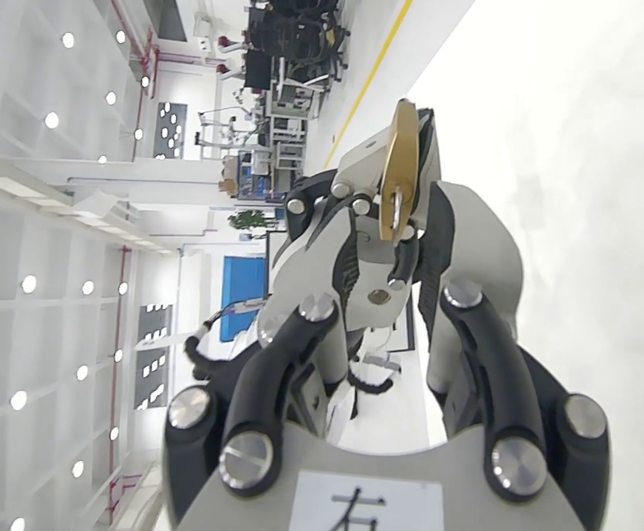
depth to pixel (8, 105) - 350 cm
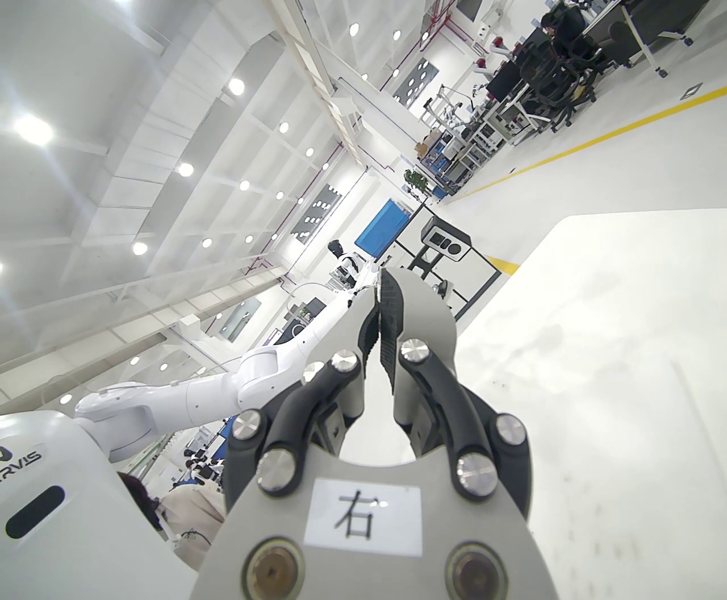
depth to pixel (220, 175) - 404 cm
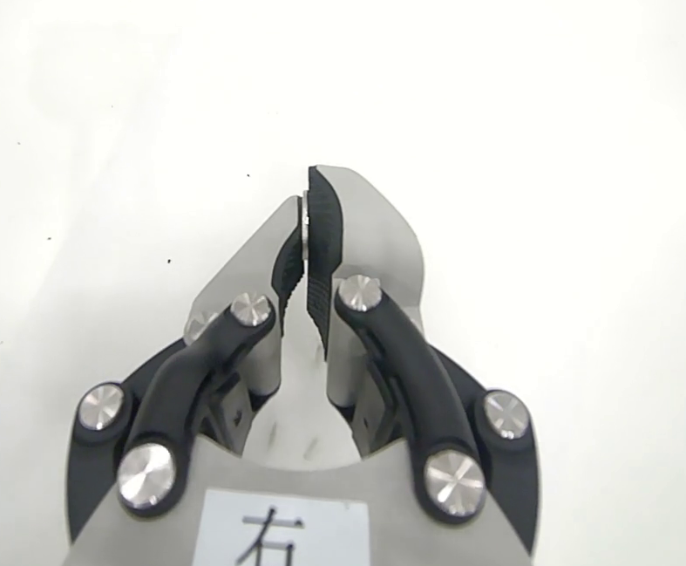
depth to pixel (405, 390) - 8 cm
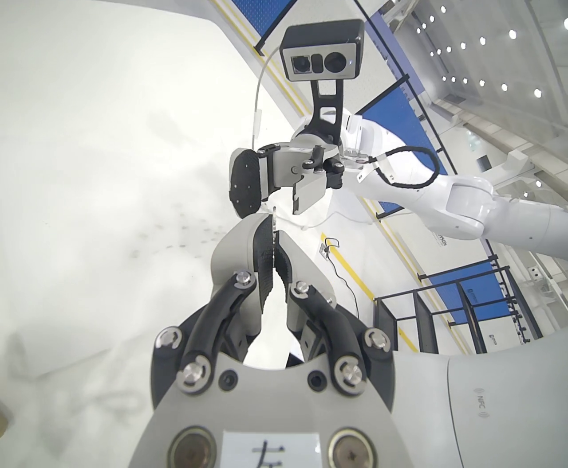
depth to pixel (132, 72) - 29 cm
